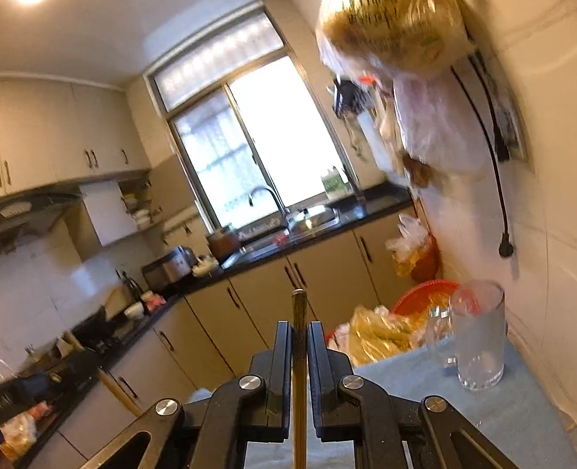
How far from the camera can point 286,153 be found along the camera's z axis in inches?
75.08

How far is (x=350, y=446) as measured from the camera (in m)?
0.29

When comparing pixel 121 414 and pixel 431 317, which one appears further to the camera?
pixel 121 414

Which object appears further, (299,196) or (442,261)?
(299,196)

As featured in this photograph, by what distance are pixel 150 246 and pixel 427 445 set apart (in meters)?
2.43

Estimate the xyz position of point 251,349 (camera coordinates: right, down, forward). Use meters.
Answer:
(-0.238, 0.731, 1.597)

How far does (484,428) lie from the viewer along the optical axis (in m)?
0.21

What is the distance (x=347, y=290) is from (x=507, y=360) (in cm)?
110.6

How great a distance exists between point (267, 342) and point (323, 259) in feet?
2.13

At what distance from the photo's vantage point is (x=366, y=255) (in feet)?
4.34

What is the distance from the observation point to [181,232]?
80.93 inches

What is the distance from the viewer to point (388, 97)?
0.64 m

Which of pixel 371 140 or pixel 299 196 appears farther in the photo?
pixel 299 196

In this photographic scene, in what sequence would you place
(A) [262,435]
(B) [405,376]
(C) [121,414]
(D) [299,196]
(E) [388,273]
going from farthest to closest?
(D) [299,196] > (E) [388,273] > (C) [121,414] > (B) [405,376] > (A) [262,435]

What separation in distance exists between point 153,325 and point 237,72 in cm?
185.4

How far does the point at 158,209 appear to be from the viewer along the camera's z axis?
203.2 cm

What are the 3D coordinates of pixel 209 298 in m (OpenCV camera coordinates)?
(-0.474, 0.380, 1.535)

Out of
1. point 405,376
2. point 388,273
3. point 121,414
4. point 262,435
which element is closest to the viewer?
point 262,435

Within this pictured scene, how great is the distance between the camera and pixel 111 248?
1727mm

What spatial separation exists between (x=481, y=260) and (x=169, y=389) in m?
1.46

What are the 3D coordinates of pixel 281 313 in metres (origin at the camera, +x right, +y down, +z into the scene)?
(-0.042, 0.450, 1.487)

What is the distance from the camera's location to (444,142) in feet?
1.45

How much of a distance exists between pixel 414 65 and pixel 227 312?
5.010 feet
